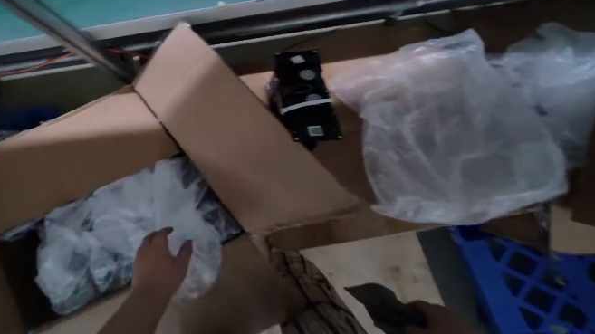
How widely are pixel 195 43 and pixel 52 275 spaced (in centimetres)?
65.6

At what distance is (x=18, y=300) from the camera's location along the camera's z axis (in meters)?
0.555

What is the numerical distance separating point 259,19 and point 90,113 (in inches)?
18.05

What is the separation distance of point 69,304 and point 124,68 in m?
0.683

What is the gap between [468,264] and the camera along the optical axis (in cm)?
129.7

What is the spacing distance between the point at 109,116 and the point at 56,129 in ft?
0.404

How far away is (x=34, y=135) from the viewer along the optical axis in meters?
0.483

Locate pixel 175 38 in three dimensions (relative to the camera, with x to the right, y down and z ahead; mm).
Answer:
(-208, -301, 435)

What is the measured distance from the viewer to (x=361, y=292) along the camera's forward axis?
605 mm

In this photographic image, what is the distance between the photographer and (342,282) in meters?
1.155

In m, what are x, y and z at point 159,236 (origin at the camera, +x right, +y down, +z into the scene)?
(-0.205, 0.142, 0.441)

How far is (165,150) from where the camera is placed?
582mm

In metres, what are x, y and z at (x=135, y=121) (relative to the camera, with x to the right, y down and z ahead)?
(-0.333, -0.114, 0.538)

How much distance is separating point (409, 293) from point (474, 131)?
803mm

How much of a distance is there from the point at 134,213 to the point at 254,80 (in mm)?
474

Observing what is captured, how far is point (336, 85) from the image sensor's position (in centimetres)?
62.9

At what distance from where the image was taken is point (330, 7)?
0.538 m

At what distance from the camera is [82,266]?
565 mm
